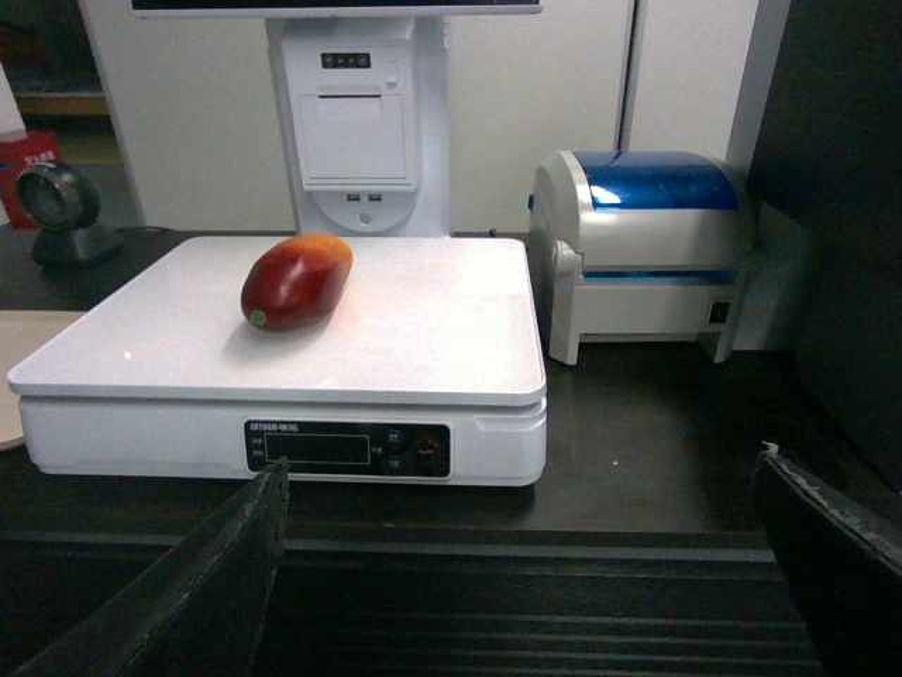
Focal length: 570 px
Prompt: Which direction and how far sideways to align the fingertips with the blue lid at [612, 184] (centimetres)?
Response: Right: 11.6 centimetres

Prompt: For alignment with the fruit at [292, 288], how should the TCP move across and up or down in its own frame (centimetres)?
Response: Left: 12.5 centimetres and down: 8.5 centimetres

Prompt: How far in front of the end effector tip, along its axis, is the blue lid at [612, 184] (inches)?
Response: About 16.6 inches

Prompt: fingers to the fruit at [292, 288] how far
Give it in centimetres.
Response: About 31.2 centimetres

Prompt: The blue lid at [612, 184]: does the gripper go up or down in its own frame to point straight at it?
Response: Down

